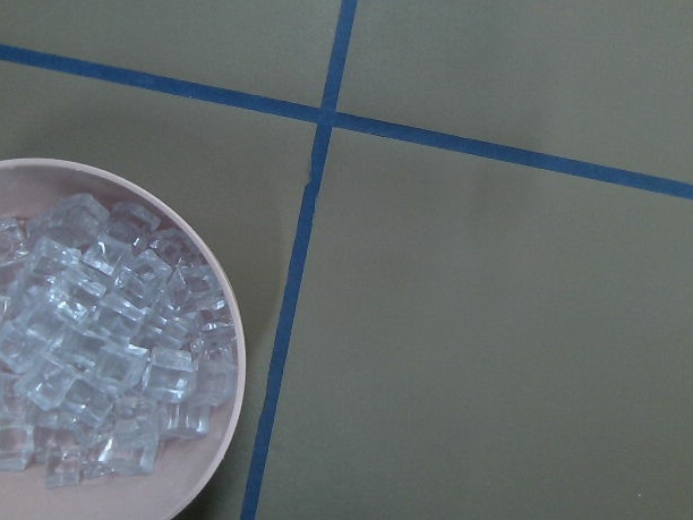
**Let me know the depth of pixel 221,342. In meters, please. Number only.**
0.296

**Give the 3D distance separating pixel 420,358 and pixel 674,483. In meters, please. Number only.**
0.200

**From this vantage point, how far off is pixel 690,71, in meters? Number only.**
0.349

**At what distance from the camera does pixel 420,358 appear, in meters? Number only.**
0.357

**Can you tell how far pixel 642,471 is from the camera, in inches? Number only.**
14.4

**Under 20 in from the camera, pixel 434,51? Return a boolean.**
true

